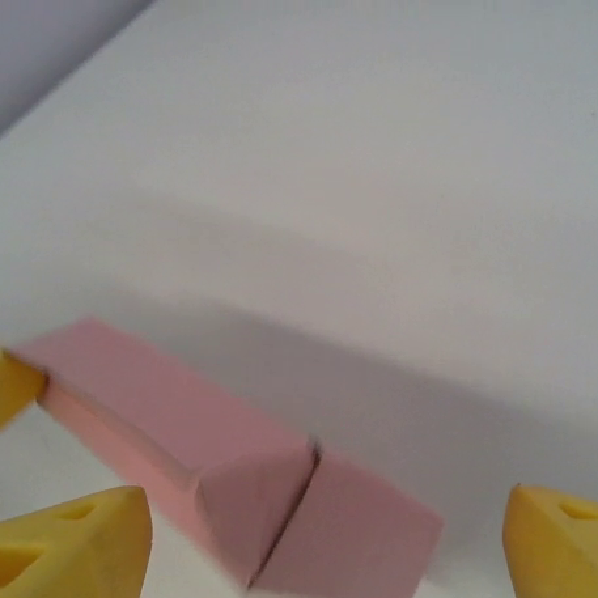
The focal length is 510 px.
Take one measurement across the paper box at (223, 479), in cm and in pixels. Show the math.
True span ≈ 17.1 cm
Opposite edges: (48, 375), (413, 593)
Apparent span = √((413 − 48)² + (593 − 375)²) = 425 px
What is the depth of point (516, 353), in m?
0.281
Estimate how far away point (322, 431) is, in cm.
28.4
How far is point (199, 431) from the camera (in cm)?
16.4
